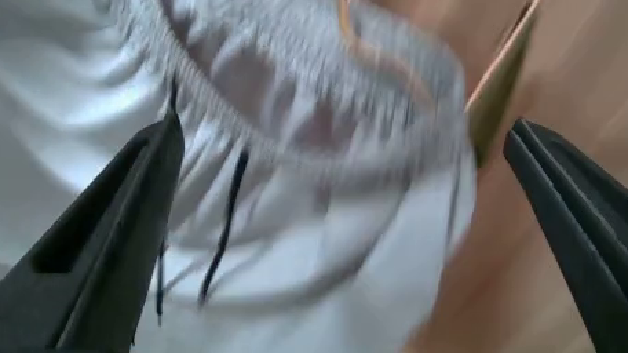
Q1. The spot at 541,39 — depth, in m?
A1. Around 0.644 metres.

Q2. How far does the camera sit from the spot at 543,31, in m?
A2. Somewhere near 0.637 metres.

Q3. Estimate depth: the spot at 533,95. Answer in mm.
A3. 693 millimetres.

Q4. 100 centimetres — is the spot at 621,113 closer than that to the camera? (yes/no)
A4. Yes.

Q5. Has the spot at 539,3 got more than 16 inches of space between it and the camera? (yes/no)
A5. Yes.

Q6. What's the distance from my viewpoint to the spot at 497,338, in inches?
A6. It's roughly 39.0 inches from the lens.

